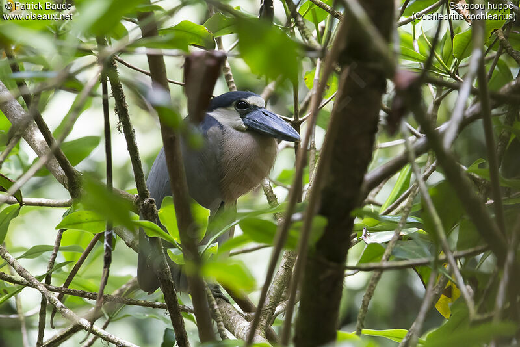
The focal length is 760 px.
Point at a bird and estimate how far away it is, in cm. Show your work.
Location: (217, 167)
Endpoints: (139, 284), (264, 101)
Span in pixels = sqrt((264 - 139)^2 + (284 - 101)^2) = 222 px
Real span: about 39.8 cm
Distance from the camera = focal length * real span / span in pixels = 760 * 39.8 / 222 = 136.3 cm
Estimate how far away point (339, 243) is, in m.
0.721
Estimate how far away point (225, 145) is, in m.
1.378
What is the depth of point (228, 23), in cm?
101.3
